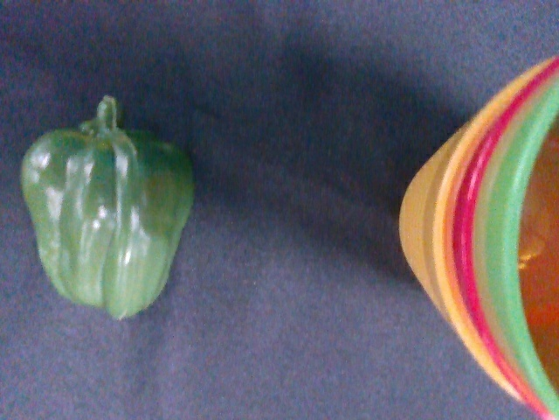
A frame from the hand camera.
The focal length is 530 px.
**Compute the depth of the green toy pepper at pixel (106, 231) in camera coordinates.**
14.9 centimetres

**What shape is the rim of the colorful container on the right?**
Round and curved

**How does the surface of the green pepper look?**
It looks smooth and shiny, with rounded vertical ridges.

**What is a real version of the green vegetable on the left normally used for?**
Eating or cooking

